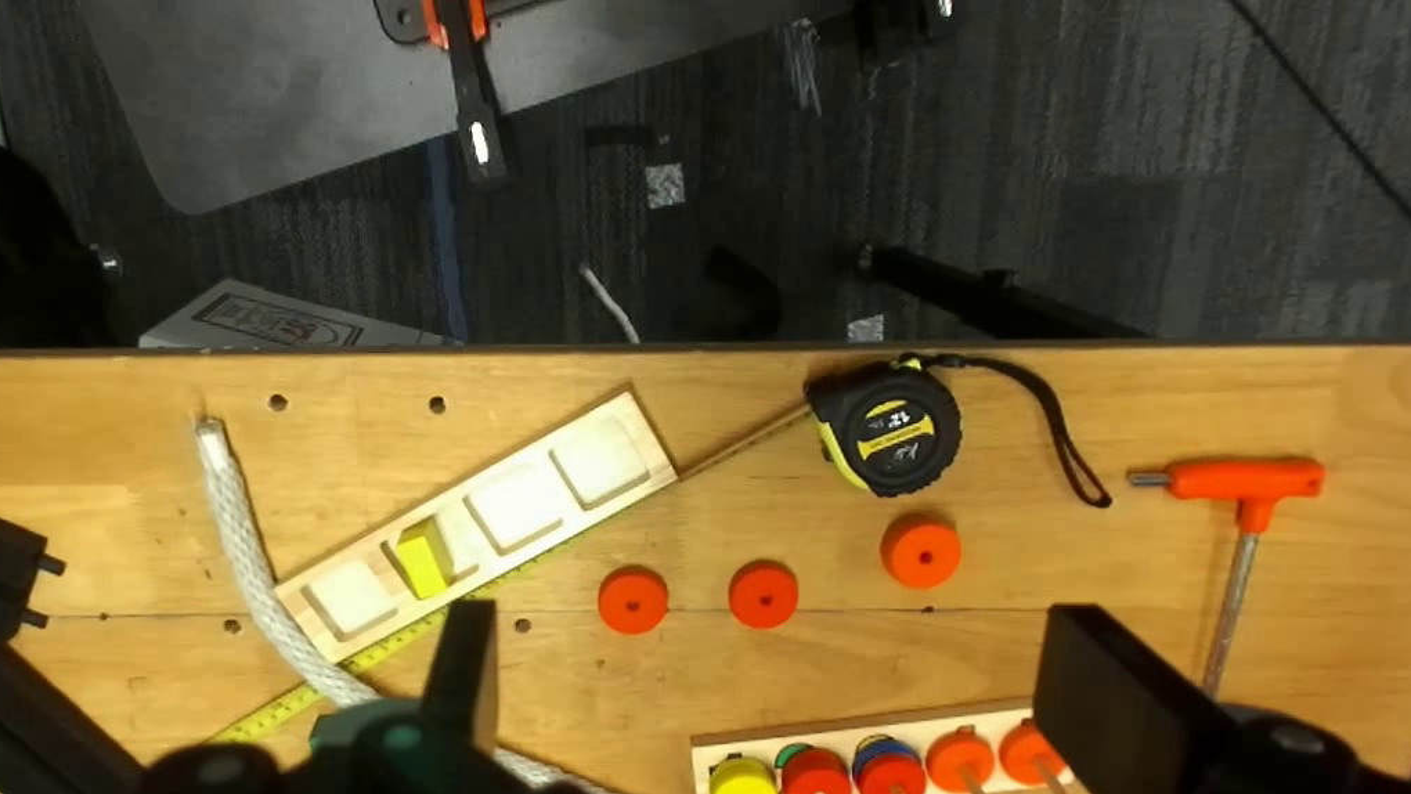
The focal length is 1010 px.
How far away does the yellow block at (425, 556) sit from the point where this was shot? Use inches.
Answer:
approx. 20.8 in
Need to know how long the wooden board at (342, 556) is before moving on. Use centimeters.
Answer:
approx. 21.9 cm
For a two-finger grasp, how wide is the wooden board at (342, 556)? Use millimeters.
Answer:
approx. 54 mm
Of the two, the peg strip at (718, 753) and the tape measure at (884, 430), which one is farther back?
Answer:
the peg strip
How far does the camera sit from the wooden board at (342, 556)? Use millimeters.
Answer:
approx. 530 mm
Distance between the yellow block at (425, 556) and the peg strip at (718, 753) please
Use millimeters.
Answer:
approx. 201 mm
